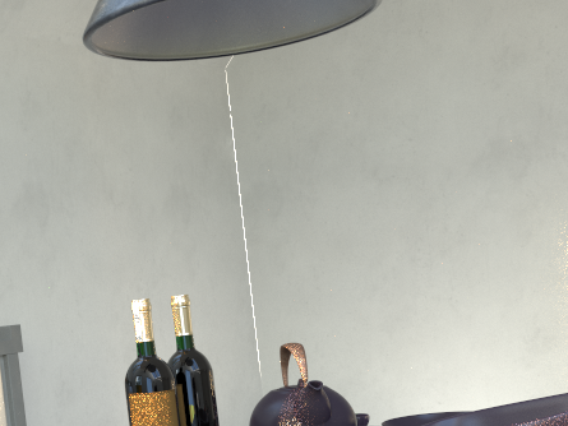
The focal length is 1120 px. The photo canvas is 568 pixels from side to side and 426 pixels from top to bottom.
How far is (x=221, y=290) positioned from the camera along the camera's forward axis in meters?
5.99

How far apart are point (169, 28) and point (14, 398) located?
231 centimetres

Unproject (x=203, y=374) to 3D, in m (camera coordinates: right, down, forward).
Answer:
(-0.15, 0.29, 2.03)

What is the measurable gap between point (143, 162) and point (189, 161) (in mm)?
390

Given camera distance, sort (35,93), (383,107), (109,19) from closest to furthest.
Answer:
1. (109,19)
2. (35,93)
3. (383,107)

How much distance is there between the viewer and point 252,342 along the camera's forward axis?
6.18 meters

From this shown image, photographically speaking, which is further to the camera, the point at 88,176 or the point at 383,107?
the point at 383,107

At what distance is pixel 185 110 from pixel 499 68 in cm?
153

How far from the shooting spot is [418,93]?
5.75m

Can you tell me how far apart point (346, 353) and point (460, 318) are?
0.64m

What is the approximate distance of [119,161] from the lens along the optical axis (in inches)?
213

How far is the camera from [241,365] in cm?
606

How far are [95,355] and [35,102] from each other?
3.86ft

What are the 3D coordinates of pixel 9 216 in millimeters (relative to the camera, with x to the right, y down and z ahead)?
(-1165, 4, 4706)

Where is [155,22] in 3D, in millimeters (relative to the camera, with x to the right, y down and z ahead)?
(-202, -303, 1812)

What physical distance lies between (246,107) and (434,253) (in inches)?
51.8

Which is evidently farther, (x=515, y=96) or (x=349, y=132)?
(x=349, y=132)

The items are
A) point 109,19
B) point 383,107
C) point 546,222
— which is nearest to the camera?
point 109,19

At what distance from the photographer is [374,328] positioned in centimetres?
586

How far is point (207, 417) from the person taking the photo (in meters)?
2.02

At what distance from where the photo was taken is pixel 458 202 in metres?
5.64

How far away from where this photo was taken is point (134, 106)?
5569 mm
